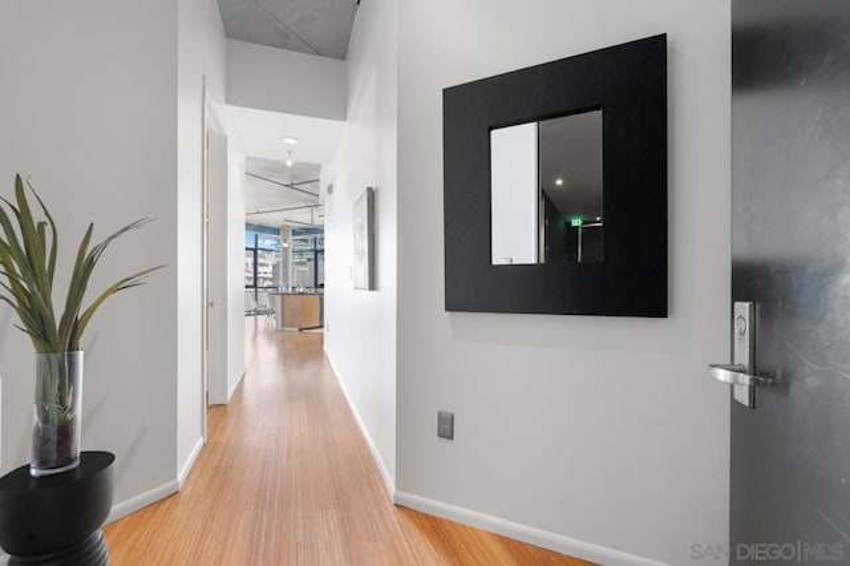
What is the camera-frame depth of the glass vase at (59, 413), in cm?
129.9
